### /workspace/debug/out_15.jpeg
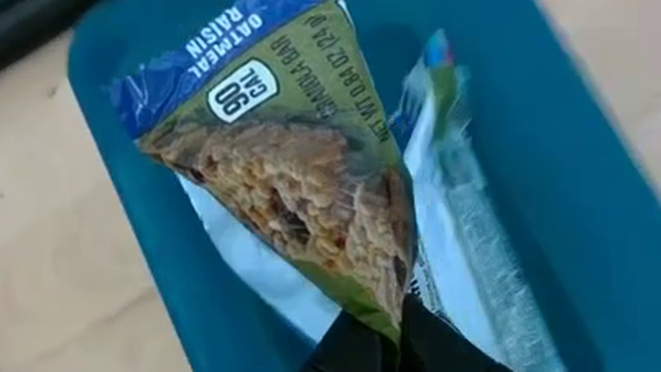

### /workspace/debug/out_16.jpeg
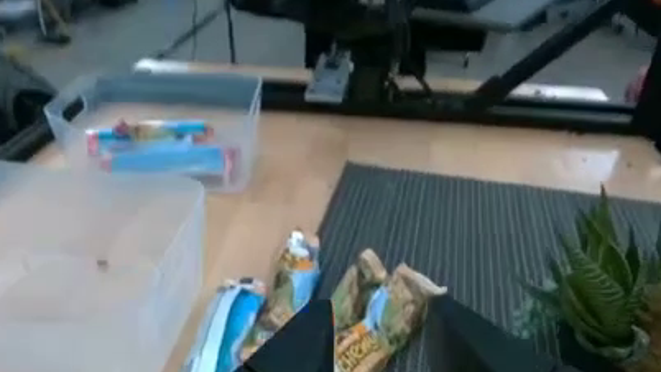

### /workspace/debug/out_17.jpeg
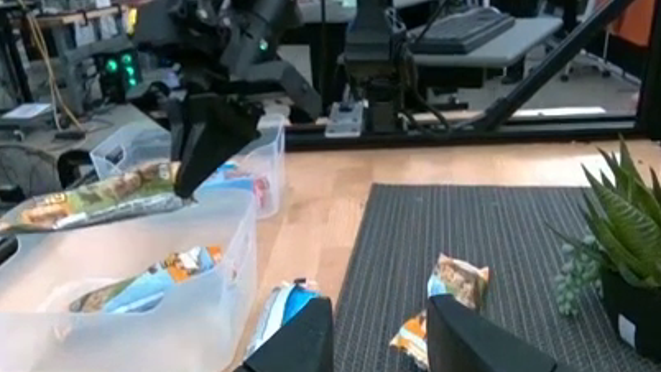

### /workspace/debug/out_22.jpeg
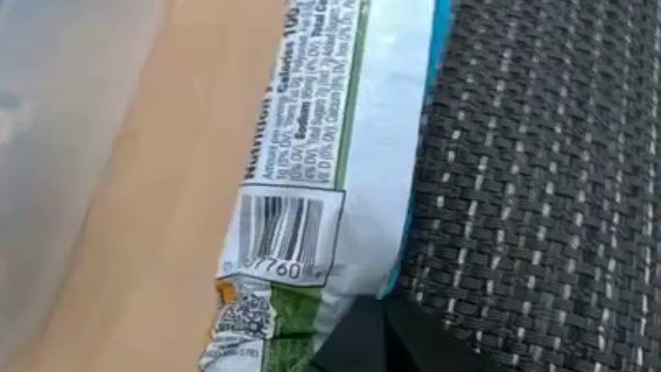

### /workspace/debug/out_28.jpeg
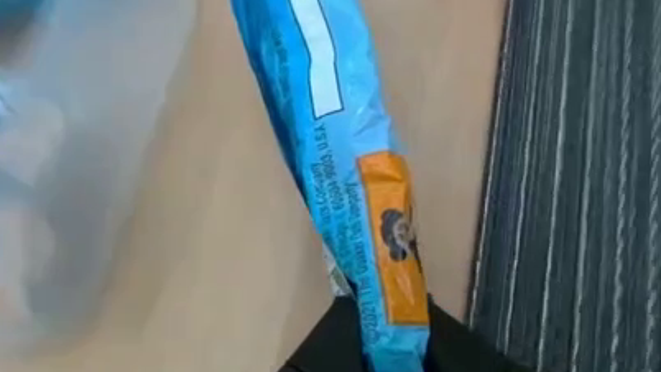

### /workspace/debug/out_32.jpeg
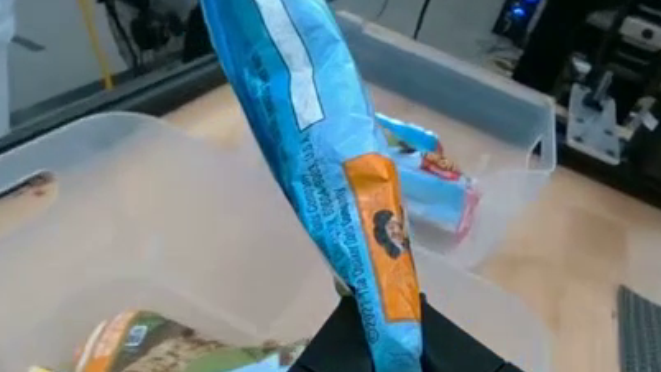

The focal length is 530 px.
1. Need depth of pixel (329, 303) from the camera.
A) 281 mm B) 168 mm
A
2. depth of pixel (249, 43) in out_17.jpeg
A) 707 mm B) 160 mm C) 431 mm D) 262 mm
C
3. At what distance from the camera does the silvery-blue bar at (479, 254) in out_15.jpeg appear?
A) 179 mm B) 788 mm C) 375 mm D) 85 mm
A
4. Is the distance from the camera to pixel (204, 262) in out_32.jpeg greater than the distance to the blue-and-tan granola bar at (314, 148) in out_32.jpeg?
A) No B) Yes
B
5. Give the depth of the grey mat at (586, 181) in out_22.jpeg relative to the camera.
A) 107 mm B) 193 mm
A
